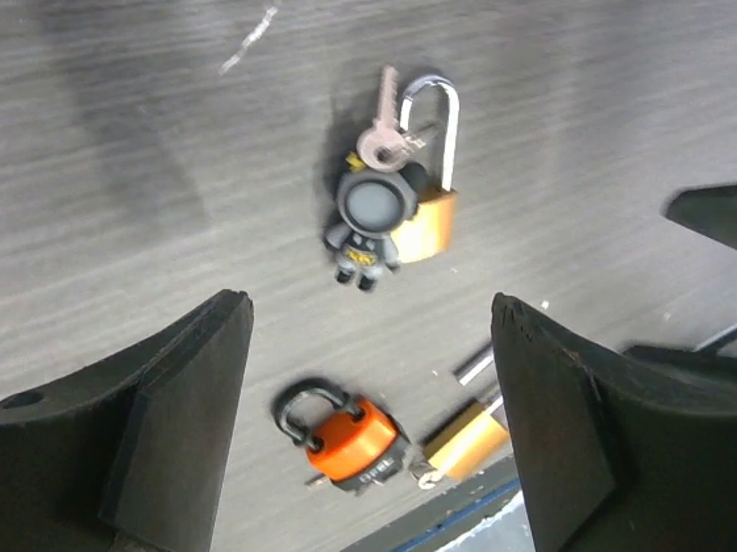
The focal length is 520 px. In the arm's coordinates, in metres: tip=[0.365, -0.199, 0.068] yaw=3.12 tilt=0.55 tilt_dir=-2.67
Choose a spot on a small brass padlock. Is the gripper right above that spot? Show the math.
Small brass padlock: at (428, 221)
Spot straight below the gripper: (301, 213)
Gap right in the picture ≈ 0.046 m
Gap up in the picture ≈ -0.010 m
Picture right, in the arm's axes = (cos(yaw), sin(yaw)) = (cos(3.12), sin(3.12)) = (-1.000, 0.022)
Picture up, in the arm's axes = (-sin(yaw), cos(yaw)) = (-0.022, -1.000)
Move = gap right × picture right + gap up × picture up = 0.046 × (-1.000, 0.022) + (-0.010) × (-0.022, -1.000) = (-0.046, 0.011) m
New position = tip + move = (0.365, -0.199) + (-0.046, 0.011) = (0.319, -0.188) m
Length of the move = √((-0.046)² + 0.011²) = 0.047 m
Lined up (within 0.02 m)? 0.047 ≥ 0.02, so no
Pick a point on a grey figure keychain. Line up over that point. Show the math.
Grey figure keychain: at (378, 209)
Spot straight below the gripper: (301, 213)
Gap right in the picture ≈ 0.022 m
Gap up in the picture ≈ 0.005 m
Picture right, in the arm's axes = (cos(yaw), sin(yaw)) = (cos(3.12), sin(3.12)) = (-1.000, 0.022)
Picture up, in the arm's axes = (-sin(yaw), cos(yaw)) = (-0.022, -1.000)
Move = gap right × picture right + gap up × picture up = 0.022 × (-1.000, 0.022) + 0.005 × (-0.022, -1.000) = (-0.022, -0.005) m
New position = tip + move = (0.365, -0.199) + (-0.022, -0.005) = (0.343, -0.204) m
Length of the move = √((-0.022)² + (-0.005)²) = 0.023 m
Lined up to begin with (within 0.02 m)? 0.023 ≥ 0.02, so no
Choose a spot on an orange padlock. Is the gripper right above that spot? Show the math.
Orange padlock: at (352, 435)
Spot straight below the gripper: (301, 213)
Gap right in the picture ≈ 0.011 m
Gap up in the picture ≈ -0.130 m
Picture right, in the arm's axes = (cos(yaw), sin(yaw)) = (cos(3.12), sin(3.12)) = (-1.000, 0.022)
Picture up, in the arm's axes = (-sin(yaw), cos(yaw)) = (-0.022, -1.000)
Move = gap right × picture right + gap up × picture up = 0.011 × (-1.000, 0.022) + (-0.130) × (-0.022, -1.000) = (-0.008, 0.130) m
New position = tip + move = (0.365, -0.199) + (-0.008, 0.130) = (0.357, -0.069) m
Length of the move = √((-0.008)² + 0.130²) = 0.130 m
Lined up (within 0.02 m)? 0.130 ≥ 0.02, so no
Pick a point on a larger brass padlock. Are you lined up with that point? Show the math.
Larger brass padlock: at (467, 438)
Spot straight below the gripper: (301, 213)
Gap right in the picture ≈ 0.097 m
Gap up in the picture ≈ -0.203 m
Picture right, in the arm's axes = (cos(yaw), sin(yaw)) = (cos(3.12), sin(3.12)) = (-1.000, 0.022)
Picture up, in the arm's axes = (-sin(yaw), cos(yaw)) = (-0.022, -1.000)
Move = gap right × picture right + gap up × picture up = 0.097 × (-1.000, 0.022) + (-0.203) × (-0.022, -1.000) = (-0.093, 0.205) m
New position = tip + move = (0.365, -0.199) + (-0.093, 0.205) = (0.272, 0.006) m
Length of the move = √((-0.093)² + 0.205²) = 0.225 m
Lined up (within 0.02 m)? 0.225 ≥ 0.02, so no
